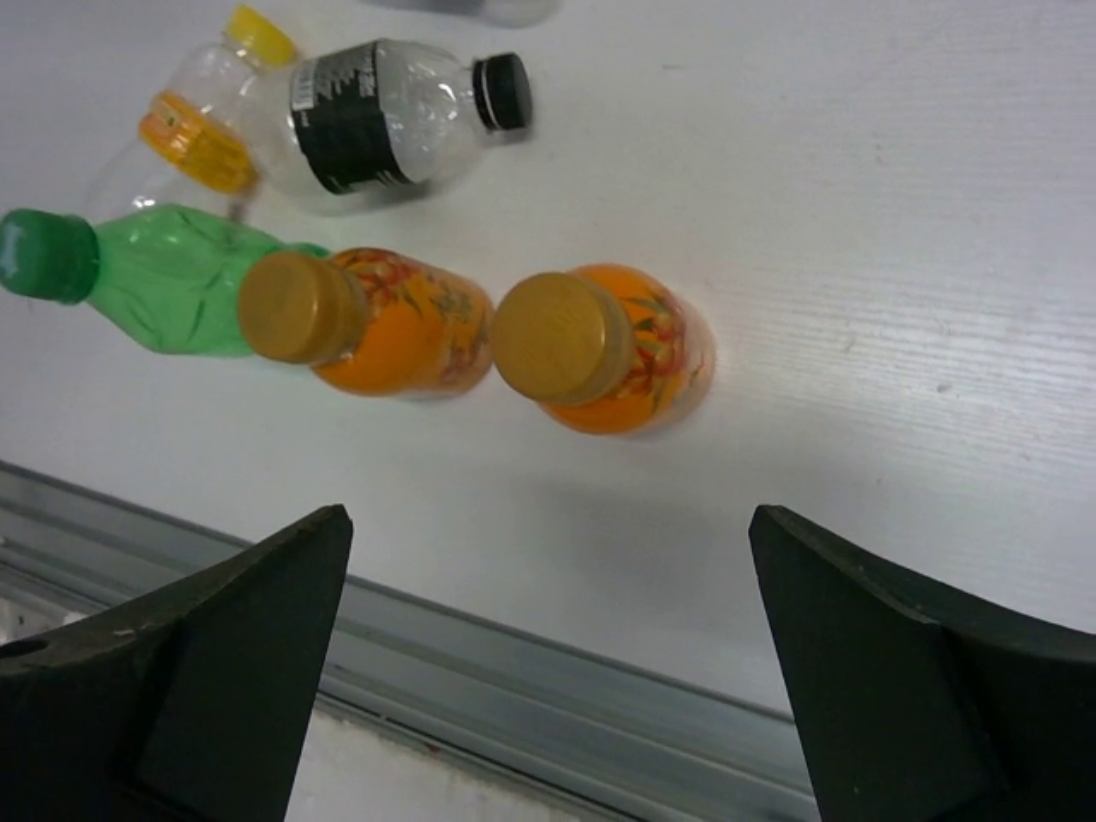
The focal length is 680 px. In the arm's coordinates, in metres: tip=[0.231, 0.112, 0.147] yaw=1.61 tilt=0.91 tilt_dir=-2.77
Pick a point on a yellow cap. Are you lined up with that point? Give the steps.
Yellow cap: pixel (245, 26)
Spot straight below the gripper: (691, 469)
Gap right in the image ~ -0.221 m
Gap up in the image ~ 0.228 m
Image right, in the arm's axes = (cos(yaw), sin(yaw)) = (cos(1.61), sin(1.61)) = (-0.039, 0.999)
Image up, in the arm's axes = (-sin(yaw), cos(yaw)) = (-0.999, -0.039)
Move = gap right * image right + gap up * image up = -0.221 * (-0.039, 0.999) + 0.228 * (-0.999, -0.039) = (-0.219, -0.230) m
New position = tip + move = (0.231, 0.112) + (-0.219, -0.230) = (0.012, -0.118) m
Distance to move = sqrt((-0.219)**2 + (-0.230)**2) = 0.318 m
Lined up (within 0.02 m)? 0.318 >= 0.02, so no
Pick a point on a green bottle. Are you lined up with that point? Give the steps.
Green bottle: pixel (161, 269)
Spot straight below the gripper: (691, 469)
Gap right in the image ~ -0.175 m
Gap up in the image ~ 0.080 m
Image right, in the arm's axes = (cos(yaw), sin(yaw)) = (cos(1.61), sin(1.61)) = (-0.039, 0.999)
Image up, in the arm's axes = (-sin(yaw), cos(yaw)) = (-0.999, -0.039)
Move = gap right * image right + gap up * image up = -0.175 * (-0.039, 0.999) + 0.080 * (-0.999, -0.039) = (-0.073, -0.178) m
New position = tip + move = (0.231, 0.112) + (-0.073, -0.178) = (0.158, -0.066) m
Distance to move = sqrt((-0.073)**2 + (-0.178)**2) = 0.192 m
Lined up (within 0.02 m)? 0.192 >= 0.02, so no
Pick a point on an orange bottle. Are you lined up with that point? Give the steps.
Orange bottle: pixel (591, 341)
Spot straight below the gripper: (691, 469)
Gap right in the image ~ -0.005 m
Gap up in the image ~ 0.044 m
Image right, in the arm's axes = (cos(yaw), sin(yaw)) = (cos(1.61), sin(1.61)) = (-0.039, 0.999)
Image up, in the arm's axes = (-sin(yaw), cos(yaw)) = (-0.999, -0.039)
Move = gap right * image right + gap up * image up = -0.005 * (-0.039, 0.999) + 0.044 * (-0.999, -0.039) = (-0.044, -0.007) m
New position = tip + move = (0.231, 0.112) + (-0.044, -0.007) = (0.187, 0.105) m
Distance to move = sqrt((-0.044)**2 + (-0.007)**2) = 0.045 m
Lined up (within 0.02 m)? 0.045 >= 0.02, so no
